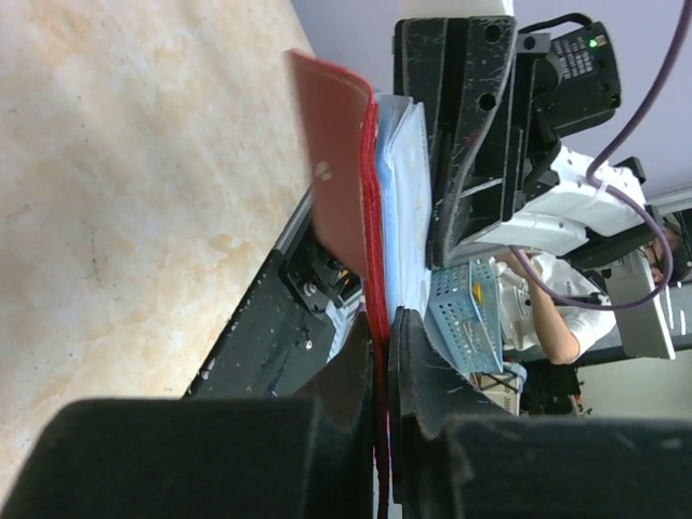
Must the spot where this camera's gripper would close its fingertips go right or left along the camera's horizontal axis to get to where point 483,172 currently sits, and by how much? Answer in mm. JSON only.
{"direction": "right", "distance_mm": 56}

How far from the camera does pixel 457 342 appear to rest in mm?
839

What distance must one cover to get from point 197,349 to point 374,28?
529 millimetres

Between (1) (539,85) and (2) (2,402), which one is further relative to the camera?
(1) (539,85)

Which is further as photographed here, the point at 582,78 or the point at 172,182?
the point at 172,182

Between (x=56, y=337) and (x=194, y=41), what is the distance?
0.273 m

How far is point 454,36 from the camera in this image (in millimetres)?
221

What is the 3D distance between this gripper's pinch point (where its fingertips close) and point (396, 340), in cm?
3.1

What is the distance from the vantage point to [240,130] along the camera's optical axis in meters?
0.432

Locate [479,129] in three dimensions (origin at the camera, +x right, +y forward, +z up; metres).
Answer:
(0.060, 0.203, 0.058)

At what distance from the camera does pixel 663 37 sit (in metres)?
0.578

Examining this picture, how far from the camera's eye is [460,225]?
0.683ft

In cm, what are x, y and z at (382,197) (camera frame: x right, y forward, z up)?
(0.9, 11.8, 1.6)

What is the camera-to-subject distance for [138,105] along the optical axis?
0.328m

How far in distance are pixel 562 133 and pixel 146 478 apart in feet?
1.109

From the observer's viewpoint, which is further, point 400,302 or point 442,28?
point 442,28

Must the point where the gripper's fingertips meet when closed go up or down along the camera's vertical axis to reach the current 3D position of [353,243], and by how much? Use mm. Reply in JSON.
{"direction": "up", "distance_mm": 24}

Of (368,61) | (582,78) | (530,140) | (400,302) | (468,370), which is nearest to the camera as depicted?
(400,302)

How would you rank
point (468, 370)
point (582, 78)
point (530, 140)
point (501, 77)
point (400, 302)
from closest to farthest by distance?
point (400, 302) < point (501, 77) < point (582, 78) < point (530, 140) < point (468, 370)

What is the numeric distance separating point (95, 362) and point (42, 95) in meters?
0.146

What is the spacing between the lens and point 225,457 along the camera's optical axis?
0.106ft

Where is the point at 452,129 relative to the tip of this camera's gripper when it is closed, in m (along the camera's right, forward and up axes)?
(0.034, 0.061, 0.079)

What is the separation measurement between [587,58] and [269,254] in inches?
11.49

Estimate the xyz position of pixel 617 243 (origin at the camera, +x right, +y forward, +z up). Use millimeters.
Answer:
(308, 500, 18)

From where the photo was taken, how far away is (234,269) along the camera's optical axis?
1.238 feet

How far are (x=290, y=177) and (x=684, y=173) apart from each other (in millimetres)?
618

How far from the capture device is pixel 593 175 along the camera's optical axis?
0.412 meters
